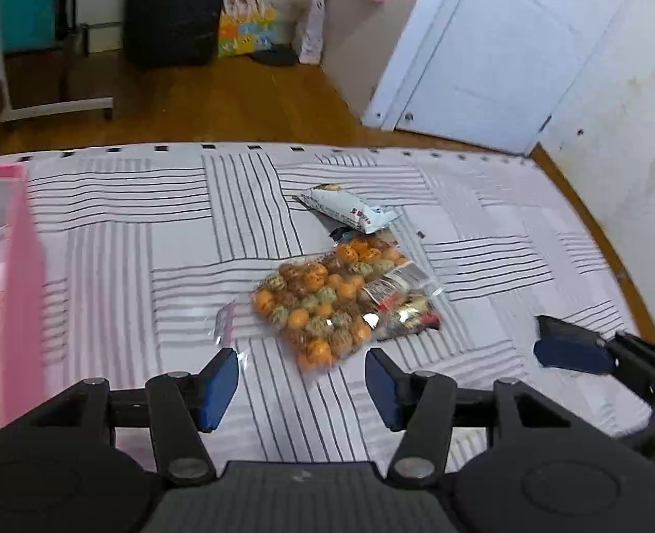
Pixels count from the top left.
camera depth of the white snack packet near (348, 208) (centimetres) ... 34.6
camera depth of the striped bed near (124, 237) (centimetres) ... 30.3
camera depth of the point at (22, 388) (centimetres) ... 16.5
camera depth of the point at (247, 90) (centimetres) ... 129.0
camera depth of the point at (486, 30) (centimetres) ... 110.9
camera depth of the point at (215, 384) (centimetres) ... 10.9
